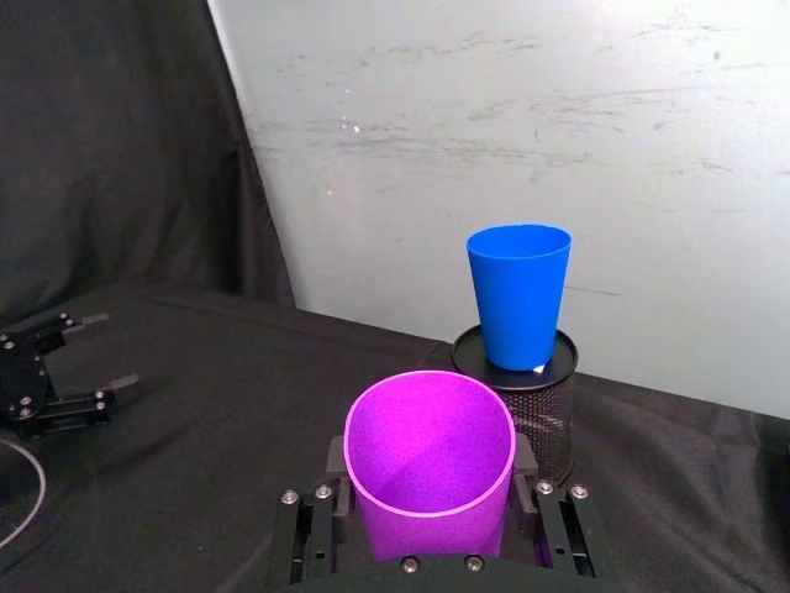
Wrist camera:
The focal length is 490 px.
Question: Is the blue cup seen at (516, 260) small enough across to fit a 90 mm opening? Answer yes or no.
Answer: Yes

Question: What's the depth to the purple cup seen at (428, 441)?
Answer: Approximately 175 mm

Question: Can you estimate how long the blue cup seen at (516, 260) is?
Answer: Approximately 96 mm

